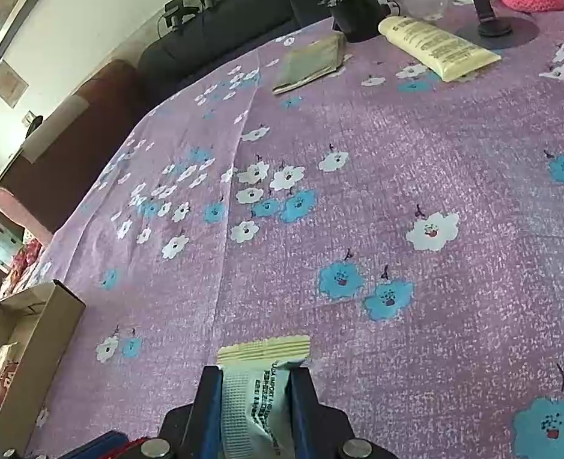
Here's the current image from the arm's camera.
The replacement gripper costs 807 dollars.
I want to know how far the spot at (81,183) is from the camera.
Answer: 1.373m
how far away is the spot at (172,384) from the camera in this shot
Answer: 0.183m
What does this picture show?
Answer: A gripper holds a small wrapped packet above a purple cloth with white and blue flowers, with a cardboard box to the left and a few items at the far end.
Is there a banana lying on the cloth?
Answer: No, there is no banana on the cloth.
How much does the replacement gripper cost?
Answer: The replacement gripper costs 807 dollars.
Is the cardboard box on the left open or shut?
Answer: The cardboard box is open at the top.
